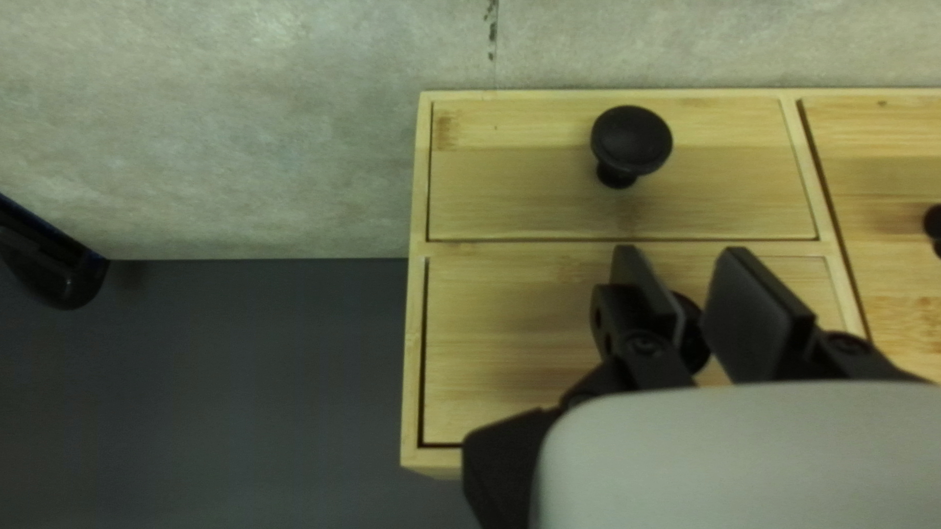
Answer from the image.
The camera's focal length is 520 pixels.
[request] Which half of the picture would contain the round black knob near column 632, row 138, right or left, after a flip that keeps the top and bottom edges where they are? Return JSON.
[reply] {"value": "left"}
[request] Which way should the round black knob slide to reach the farther side edge of the photo, right or left? Return JSON.
[reply] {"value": "left"}
